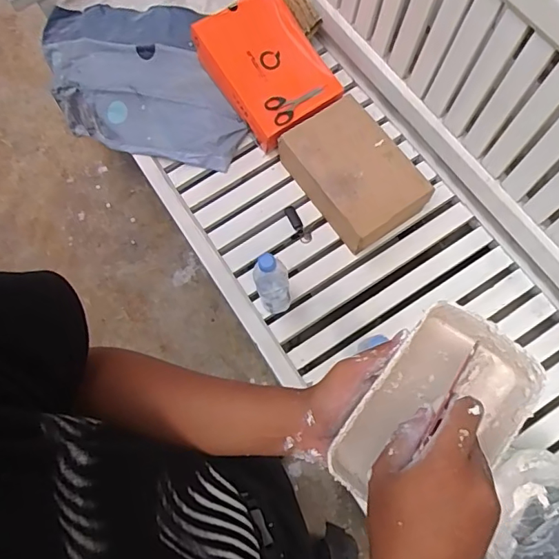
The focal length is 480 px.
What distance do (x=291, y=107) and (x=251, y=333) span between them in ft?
1.753

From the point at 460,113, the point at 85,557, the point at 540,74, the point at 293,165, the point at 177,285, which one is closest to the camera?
the point at 85,557

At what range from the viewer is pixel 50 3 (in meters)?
1.413

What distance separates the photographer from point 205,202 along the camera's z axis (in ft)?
3.977

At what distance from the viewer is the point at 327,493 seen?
1.340 m

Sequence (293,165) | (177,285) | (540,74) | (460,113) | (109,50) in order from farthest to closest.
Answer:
(177,285) → (109,50) → (293,165) → (460,113) → (540,74)

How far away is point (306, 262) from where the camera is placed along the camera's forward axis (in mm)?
1145

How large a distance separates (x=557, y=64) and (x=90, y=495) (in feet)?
2.994

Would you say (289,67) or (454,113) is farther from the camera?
(289,67)

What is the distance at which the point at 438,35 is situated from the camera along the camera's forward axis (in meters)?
0.997

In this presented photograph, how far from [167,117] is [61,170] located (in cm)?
73.2

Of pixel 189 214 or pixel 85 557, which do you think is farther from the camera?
pixel 189 214

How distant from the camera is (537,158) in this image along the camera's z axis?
0.922 m

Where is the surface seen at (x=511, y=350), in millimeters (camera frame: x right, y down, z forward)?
(192, 59, 401)

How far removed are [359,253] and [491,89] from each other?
0.423 m

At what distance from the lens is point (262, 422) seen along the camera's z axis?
422mm

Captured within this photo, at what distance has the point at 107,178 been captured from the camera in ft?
5.707

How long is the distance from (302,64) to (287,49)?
5.2cm

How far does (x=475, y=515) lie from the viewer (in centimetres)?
29.2

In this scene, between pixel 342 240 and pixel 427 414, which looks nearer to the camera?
pixel 427 414

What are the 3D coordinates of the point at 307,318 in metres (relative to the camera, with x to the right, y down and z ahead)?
(0.062, 0.089, 1.097)

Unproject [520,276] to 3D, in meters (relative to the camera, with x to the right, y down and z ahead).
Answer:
(0.546, -0.006, 1.105)

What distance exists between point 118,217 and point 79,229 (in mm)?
146
